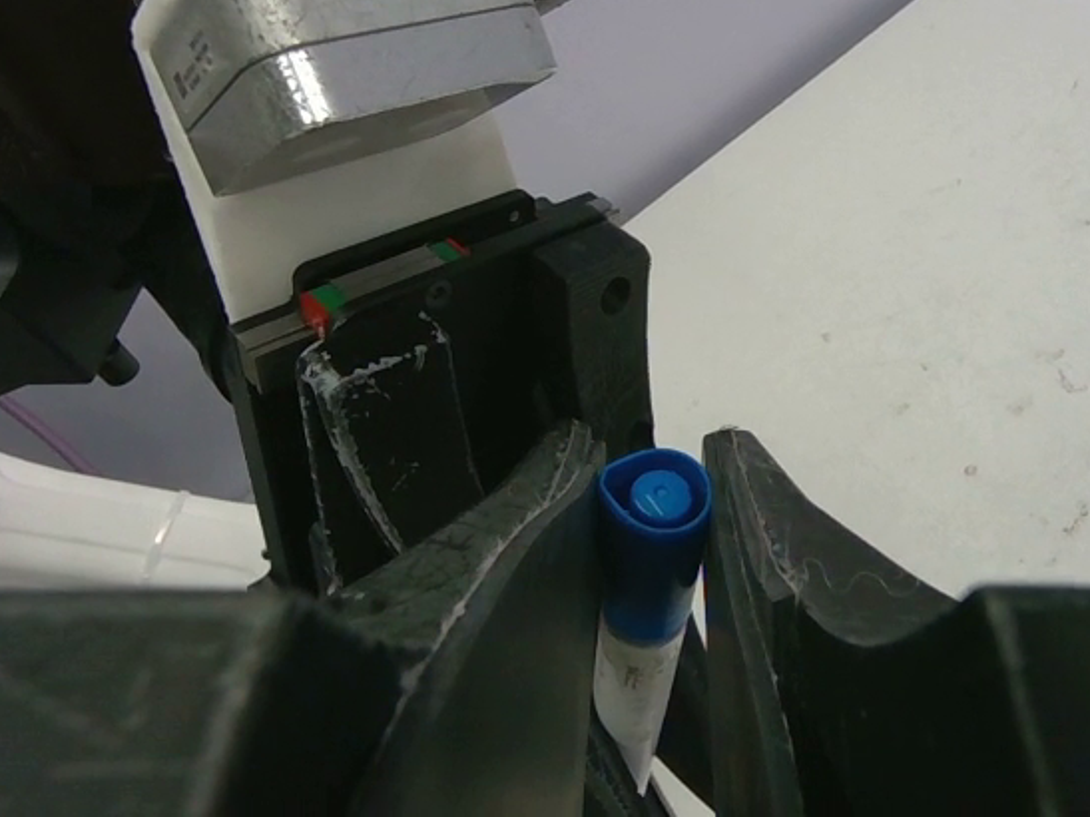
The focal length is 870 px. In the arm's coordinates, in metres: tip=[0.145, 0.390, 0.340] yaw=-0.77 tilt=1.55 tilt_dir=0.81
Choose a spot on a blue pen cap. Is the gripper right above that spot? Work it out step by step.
Blue pen cap: at (654, 483)
Going straight down, the gripper lands at: (951, 802)
Offset right in the image ≈ 0.008 m, after correcting for the viewing angle (in raw pixels, the point is left of the landing spot)
Offset up in the image ≈ -0.016 m, after correcting for the viewing angle (in raw pixels, the point is above the landing spot)
Image right, in the arm's axes = (cos(yaw), sin(yaw)) = (cos(-0.77), sin(-0.77)) = (0.718, -0.696)
Image up, in the arm's axes = (-sin(yaw), cos(yaw)) = (0.696, 0.718)
Move = offset right × image right + offset up × image up = 0.008 × (0.718, -0.696) + (-0.016) × (0.696, 0.718) = (-0.005, -0.017) m
Goal = tip + move = (0.145, 0.390) + (-0.005, -0.017) = (0.140, 0.373) m
Distance to move = √((-0.005)² + (-0.017)²) = 0.018 m
Lined up (within 0.02 m)? 0.018 < 0.02, so yes
